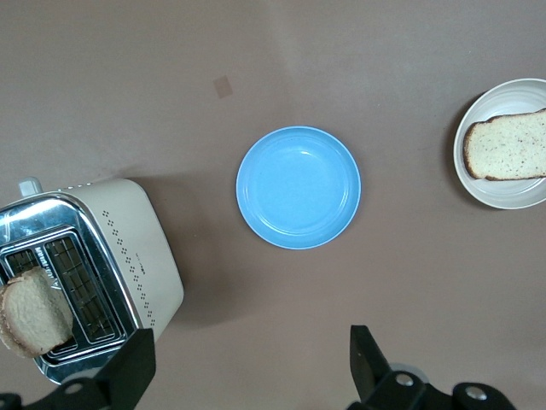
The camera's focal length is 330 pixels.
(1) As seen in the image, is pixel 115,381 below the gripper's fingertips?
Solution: Yes.
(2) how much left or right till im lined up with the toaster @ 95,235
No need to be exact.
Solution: Around 20 centimetres left.
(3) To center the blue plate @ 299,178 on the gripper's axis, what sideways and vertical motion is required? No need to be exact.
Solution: It's 5 centimetres right and 8 centimetres up.
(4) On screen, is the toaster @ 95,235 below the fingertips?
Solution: No.
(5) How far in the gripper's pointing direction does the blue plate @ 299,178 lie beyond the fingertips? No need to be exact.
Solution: It's 38 centimetres.
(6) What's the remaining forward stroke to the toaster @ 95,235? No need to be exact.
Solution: 23 centimetres.
